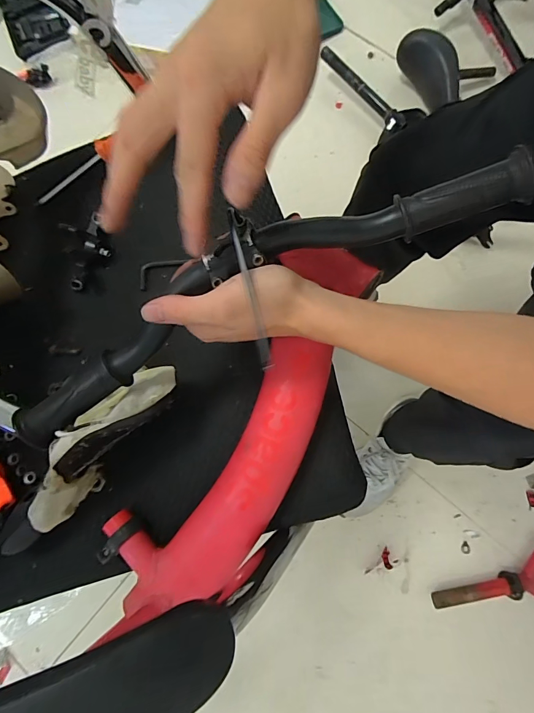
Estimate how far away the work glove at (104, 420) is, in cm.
31.8
